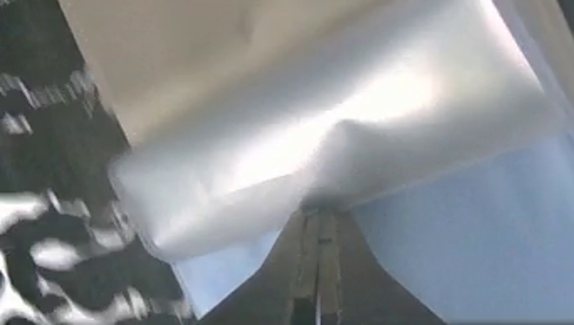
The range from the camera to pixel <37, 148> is 0.20 m.
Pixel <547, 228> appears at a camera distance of 0.14 m.
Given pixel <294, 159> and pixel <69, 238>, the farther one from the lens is pixel <69, 238>.
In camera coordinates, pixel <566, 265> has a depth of 0.14 m.
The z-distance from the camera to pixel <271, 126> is 0.15 m.
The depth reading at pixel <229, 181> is 0.16 m.
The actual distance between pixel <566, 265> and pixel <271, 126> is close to 0.07 m.
